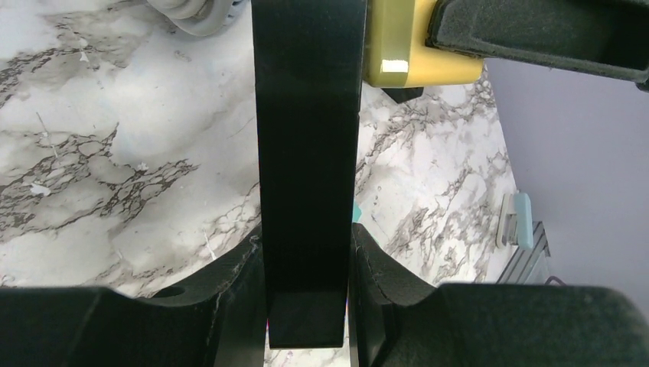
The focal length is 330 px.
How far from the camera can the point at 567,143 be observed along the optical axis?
0.60m

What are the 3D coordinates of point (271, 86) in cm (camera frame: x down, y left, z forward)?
(-2.8, 1.6, 9.1)

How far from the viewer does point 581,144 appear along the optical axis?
58.4 centimetres

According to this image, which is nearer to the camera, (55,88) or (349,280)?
(349,280)

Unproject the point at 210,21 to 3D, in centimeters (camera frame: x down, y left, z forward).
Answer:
(-11.6, 8.3, 23.1)

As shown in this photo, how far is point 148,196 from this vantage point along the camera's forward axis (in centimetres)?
22.8

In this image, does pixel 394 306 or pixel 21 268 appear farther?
pixel 21 268

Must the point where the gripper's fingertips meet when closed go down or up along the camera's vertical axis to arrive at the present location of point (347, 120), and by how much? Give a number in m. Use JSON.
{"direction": "up", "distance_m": 0.038}

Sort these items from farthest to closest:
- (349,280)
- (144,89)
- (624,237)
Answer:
(624,237) → (144,89) → (349,280)

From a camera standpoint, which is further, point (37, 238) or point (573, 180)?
point (573, 180)

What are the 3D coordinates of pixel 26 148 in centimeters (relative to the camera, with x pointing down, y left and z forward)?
(-2.2, 17.3, 18.8)

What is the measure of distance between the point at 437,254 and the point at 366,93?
0.786 ft

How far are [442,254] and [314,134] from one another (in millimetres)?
417

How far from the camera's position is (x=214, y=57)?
0.26 metres

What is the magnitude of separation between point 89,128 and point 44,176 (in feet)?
0.12

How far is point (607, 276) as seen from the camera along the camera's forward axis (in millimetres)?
667

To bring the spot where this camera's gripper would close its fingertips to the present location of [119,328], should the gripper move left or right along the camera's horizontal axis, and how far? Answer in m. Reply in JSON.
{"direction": "left", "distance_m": 0.017}

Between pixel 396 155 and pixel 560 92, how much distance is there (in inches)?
14.76

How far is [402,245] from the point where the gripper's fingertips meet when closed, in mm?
280

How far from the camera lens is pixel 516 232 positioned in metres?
0.56

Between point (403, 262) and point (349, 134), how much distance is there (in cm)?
33.8

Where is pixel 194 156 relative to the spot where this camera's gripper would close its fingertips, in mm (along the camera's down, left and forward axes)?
(-42, 94, 100)

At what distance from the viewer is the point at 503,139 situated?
626mm

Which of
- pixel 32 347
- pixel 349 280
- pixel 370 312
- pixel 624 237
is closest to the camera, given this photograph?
pixel 32 347

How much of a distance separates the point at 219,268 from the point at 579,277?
0.86 m

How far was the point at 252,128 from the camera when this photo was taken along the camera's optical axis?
28.3cm

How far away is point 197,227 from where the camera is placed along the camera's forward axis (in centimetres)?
24.8
